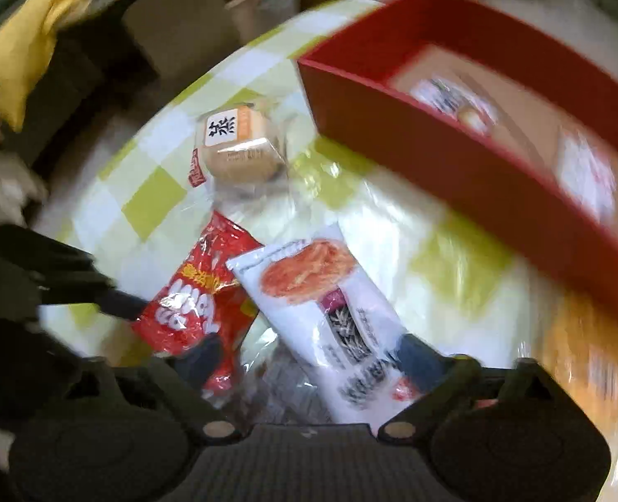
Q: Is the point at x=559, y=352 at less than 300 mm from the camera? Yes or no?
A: yes
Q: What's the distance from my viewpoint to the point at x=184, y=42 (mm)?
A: 279
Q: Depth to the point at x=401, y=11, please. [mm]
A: 204
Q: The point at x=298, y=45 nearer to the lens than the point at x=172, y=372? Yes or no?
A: no
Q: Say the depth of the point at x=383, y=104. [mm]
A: 149
